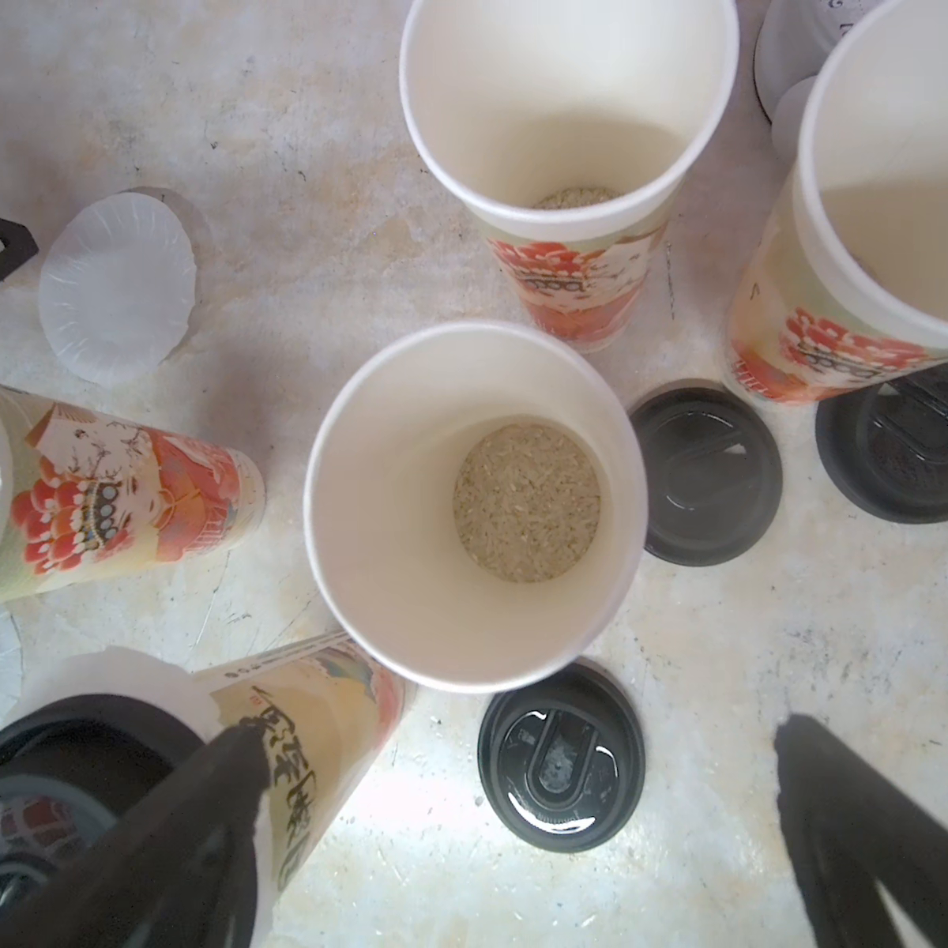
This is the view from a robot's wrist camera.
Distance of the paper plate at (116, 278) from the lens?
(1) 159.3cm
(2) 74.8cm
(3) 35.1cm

(3)

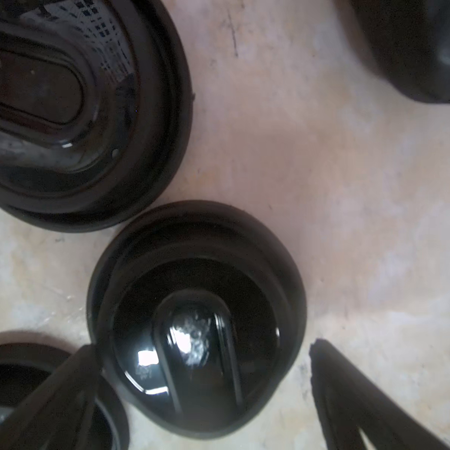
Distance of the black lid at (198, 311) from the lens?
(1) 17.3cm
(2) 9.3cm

(2)

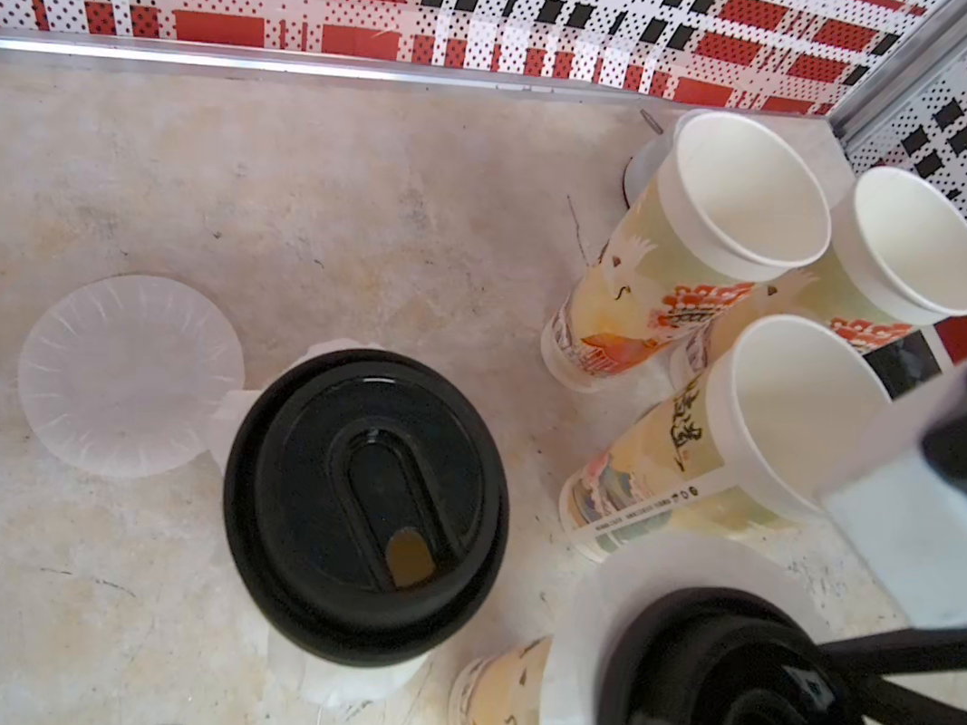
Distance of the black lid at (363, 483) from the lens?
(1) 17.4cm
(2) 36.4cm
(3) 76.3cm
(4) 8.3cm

(1)

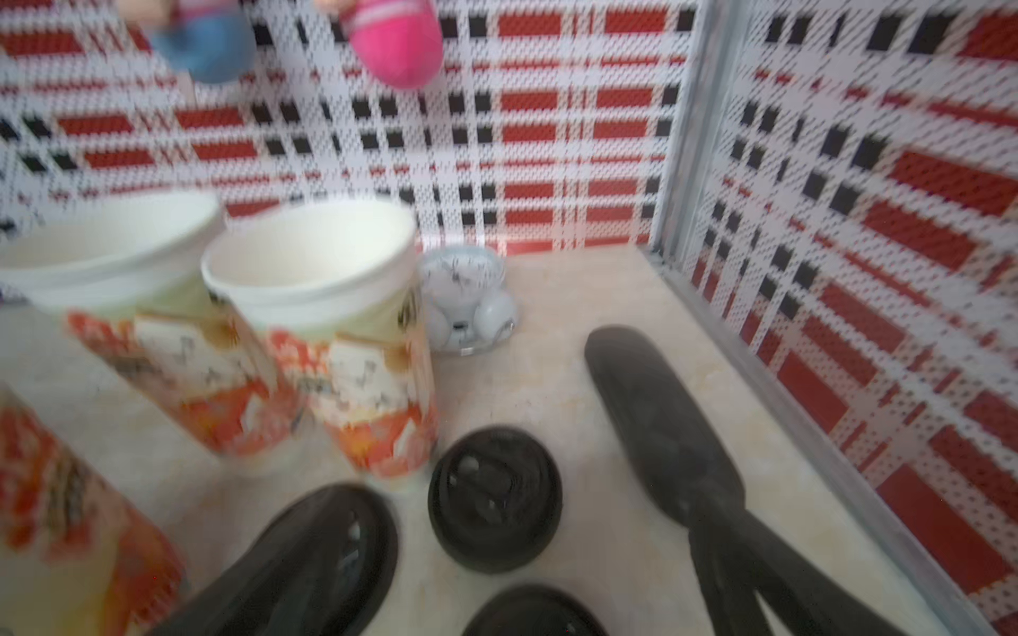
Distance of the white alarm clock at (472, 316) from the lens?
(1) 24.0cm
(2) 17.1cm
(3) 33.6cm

(3)

